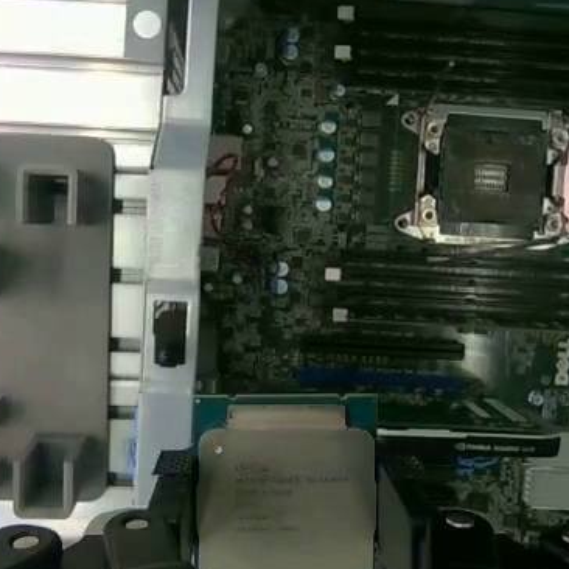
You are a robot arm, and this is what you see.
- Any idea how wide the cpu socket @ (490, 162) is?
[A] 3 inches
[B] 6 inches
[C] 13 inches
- [A] 3 inches
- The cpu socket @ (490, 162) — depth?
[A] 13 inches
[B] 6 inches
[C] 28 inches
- [A] 13 inches
